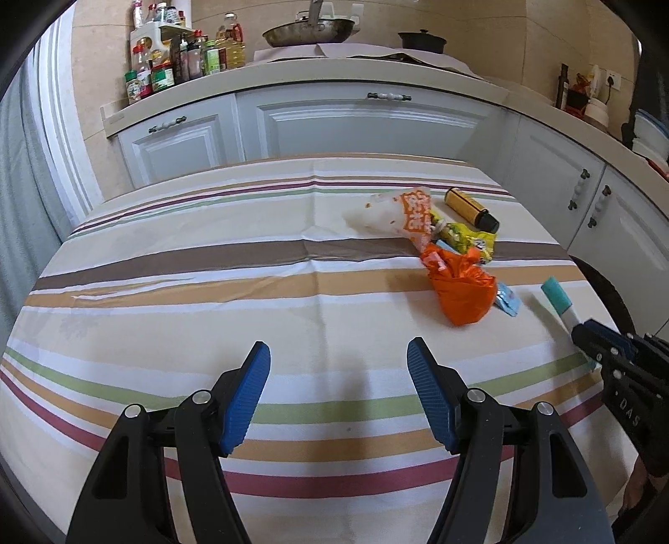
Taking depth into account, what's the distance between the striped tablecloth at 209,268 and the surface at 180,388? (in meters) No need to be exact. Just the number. 0.11
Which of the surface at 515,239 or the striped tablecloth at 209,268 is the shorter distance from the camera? striped tablecloth at 209,268
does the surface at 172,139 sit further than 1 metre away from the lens no
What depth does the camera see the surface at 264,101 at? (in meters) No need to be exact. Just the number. 0.51
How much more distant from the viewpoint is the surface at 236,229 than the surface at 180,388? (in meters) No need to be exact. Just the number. 0.11
